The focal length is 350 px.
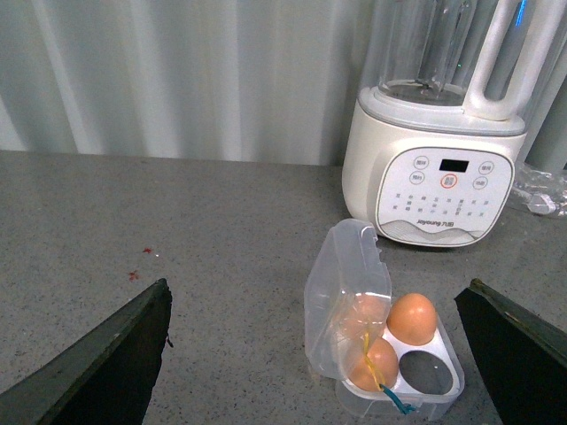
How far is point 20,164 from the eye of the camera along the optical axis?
633mm

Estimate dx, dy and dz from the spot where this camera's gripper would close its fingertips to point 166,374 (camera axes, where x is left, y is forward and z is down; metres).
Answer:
(0.109, 0.203, 0.115)

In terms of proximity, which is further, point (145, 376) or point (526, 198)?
point (526, 198)

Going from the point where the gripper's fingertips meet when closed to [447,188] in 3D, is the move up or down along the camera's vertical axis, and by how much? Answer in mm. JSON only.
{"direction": "up", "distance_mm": 56}

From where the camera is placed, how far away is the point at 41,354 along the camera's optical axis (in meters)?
0.316

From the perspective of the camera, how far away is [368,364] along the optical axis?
0.847 feet

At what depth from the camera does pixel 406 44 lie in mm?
464

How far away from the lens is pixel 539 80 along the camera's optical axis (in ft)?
1.313

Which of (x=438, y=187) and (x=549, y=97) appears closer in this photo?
(x=438, y=187)

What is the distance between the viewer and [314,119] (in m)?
0.643

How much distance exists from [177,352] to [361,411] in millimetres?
167

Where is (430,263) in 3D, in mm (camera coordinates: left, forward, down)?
(-192, 459, 59)

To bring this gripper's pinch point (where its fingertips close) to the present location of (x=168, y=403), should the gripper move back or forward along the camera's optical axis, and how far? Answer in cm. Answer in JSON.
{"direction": "forward", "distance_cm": 18.2}

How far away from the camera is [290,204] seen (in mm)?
561

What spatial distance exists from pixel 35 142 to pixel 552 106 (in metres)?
0.962

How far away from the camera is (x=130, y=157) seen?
0.679 meters

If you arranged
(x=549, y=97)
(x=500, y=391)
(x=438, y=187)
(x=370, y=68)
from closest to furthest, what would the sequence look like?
(x=500, y=391)
(x=438, y=187)
(x=370, y=68)
(x=549, y=97)

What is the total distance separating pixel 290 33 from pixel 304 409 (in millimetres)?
540

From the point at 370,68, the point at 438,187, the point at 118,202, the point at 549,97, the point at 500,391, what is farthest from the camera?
the point at 549,97

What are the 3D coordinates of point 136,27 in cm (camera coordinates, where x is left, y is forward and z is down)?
(23.7, 57.0, -30.9)

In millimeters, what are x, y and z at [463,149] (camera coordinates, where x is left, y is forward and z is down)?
(-200, 389, -76)

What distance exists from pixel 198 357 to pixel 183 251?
15.8 cm

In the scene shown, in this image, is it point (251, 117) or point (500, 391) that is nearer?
point (500, 391)

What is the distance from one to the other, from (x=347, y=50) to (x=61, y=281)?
53.4cm

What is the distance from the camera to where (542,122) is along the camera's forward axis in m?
0.626

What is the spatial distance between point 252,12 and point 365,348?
0.534 metres

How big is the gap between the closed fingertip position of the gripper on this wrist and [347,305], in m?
0.129
